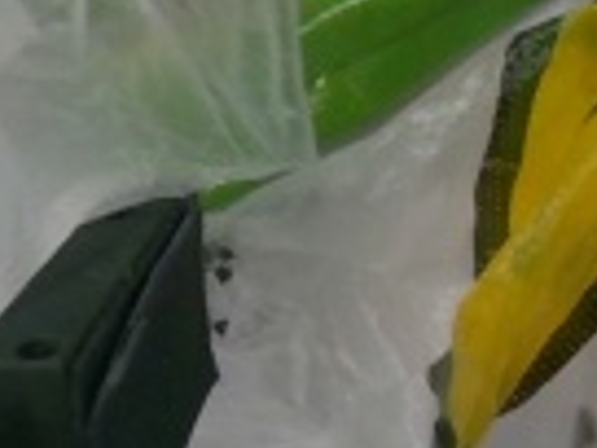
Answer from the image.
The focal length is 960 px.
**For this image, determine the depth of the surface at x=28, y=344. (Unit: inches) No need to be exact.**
That's 3 in.

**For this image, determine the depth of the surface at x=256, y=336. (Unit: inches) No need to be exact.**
That's 6 in.

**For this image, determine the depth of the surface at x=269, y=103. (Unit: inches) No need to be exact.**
That's 6 in.

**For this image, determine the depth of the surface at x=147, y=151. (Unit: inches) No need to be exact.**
That's 6 in.

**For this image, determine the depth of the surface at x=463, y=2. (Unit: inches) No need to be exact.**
That's 6 in.

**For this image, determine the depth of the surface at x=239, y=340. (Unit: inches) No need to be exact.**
That's 6 in.

